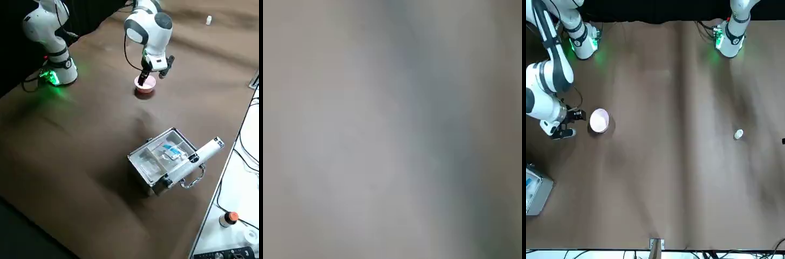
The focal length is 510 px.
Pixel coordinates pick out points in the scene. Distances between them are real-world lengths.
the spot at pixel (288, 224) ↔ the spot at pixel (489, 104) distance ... 40 cm
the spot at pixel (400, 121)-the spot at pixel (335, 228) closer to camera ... the spot at pixel (335, 228)
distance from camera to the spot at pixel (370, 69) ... 56 cm
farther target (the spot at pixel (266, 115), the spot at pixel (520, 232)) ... the spot at pixel (520, 232)
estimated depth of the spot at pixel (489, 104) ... 75 cm
